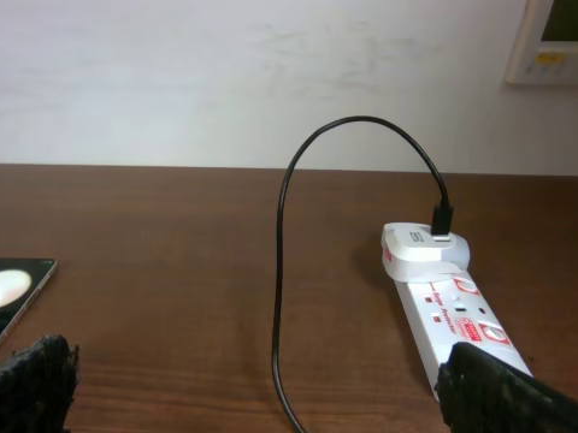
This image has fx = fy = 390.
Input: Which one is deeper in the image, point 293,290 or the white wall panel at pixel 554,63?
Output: the white wall panel at pixel 554,63
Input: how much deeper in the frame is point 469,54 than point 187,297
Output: 18.5 centimeters
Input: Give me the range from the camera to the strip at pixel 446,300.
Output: 33.2 centimeters
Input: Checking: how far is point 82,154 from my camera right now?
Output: 60.4 centimeters
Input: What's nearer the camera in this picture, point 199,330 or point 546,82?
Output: point 199,330
